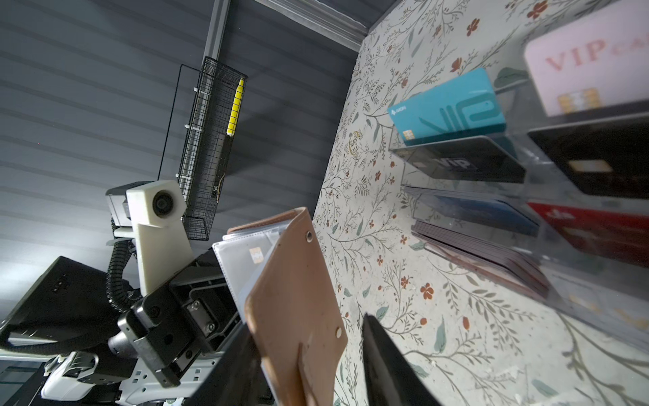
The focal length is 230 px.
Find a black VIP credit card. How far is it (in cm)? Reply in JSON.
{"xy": [472, 158], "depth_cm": 14.4}
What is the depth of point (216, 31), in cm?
57.8
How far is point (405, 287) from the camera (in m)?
0.278
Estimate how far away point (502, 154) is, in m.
0.126
